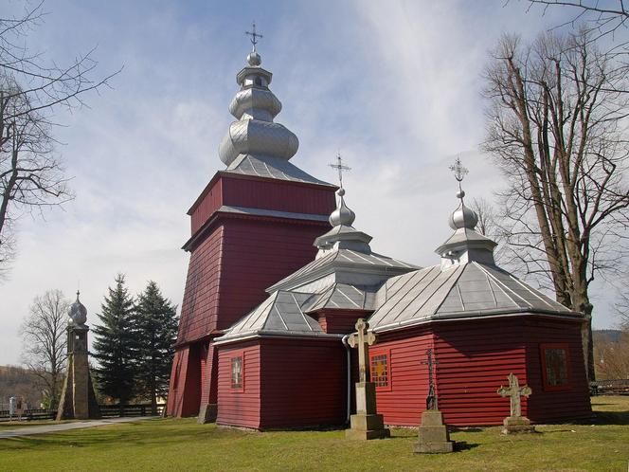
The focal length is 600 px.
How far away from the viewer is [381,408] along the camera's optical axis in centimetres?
1630

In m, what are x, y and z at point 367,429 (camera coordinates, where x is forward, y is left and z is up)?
(12.92, -1.14, -4.20)

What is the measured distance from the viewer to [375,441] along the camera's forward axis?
1255 centimetres

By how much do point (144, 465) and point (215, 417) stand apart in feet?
31.0

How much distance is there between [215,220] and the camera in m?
24.6

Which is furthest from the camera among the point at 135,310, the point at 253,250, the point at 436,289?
the point at 135,310

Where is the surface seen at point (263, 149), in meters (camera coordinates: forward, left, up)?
(28.41, 2.41, 4.13)

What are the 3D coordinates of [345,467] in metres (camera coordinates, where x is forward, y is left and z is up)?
(10.16, -0.52, -3.94)

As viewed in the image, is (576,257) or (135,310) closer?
(576,257)

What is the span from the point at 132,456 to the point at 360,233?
1242cm

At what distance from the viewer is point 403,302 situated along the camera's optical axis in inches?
679

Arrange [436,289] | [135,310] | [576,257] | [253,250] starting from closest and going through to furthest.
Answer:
[436,289] < [576,257] < [253,250] < [135,310]

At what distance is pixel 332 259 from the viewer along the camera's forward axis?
68.8ft

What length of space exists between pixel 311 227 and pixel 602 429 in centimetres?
1559

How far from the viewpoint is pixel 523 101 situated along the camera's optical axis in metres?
21.9

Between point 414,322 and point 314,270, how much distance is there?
6.68 m

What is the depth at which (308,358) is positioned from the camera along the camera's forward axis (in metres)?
17.5

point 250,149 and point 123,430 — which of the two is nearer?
point 123,430

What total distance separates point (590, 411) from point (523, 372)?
8.83 feet

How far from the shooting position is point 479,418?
46.1 feet

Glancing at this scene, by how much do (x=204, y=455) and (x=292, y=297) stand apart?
7165mm

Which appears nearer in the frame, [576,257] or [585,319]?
[585,319]

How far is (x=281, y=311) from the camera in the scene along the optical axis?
718 inches
